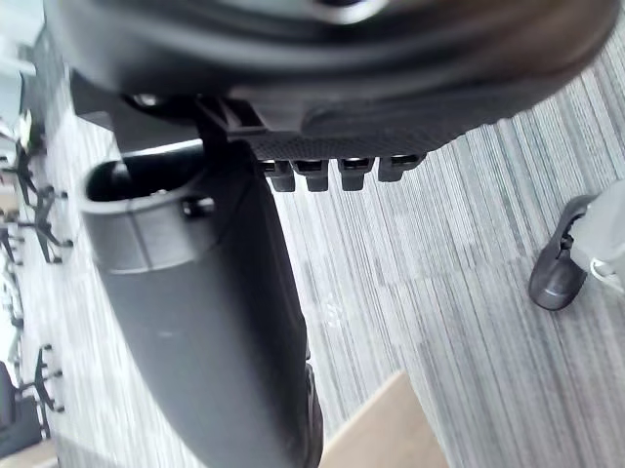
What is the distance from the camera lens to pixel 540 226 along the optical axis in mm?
499

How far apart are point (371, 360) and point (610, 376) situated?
0.412 metres

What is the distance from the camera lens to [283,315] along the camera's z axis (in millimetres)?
60

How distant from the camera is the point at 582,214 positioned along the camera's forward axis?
44.8cm

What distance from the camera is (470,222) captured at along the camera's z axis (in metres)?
0.555

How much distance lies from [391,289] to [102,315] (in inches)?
71.15

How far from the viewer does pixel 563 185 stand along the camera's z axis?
0.479 meters

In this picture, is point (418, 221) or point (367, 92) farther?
point (418, 221)

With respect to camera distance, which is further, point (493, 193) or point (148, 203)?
point (493, 193)

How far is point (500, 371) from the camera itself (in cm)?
53.6

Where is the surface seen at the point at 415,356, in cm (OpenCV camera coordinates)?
(20.3, 24.9, 62.2)

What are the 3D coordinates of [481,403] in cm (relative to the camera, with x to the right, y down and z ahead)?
(30.5, 31.0, 55.4)

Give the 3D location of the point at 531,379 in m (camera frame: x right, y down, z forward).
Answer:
(0.369, 0.246, 0.511)

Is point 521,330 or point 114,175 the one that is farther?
point 521,330

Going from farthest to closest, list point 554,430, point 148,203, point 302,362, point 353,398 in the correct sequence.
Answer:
point 353,398 → point 554,430 → point 302,362 → point 148,203

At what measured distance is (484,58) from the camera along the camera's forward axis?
0.042 m

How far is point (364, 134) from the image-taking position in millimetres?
64

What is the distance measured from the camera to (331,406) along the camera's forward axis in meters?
0.758

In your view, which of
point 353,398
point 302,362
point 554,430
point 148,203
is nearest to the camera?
point 148,203

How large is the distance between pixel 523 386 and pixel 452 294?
0.622 ft

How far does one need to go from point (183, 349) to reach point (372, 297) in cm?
65.2

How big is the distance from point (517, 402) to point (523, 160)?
426 millimetres

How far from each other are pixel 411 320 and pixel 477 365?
13.9cm
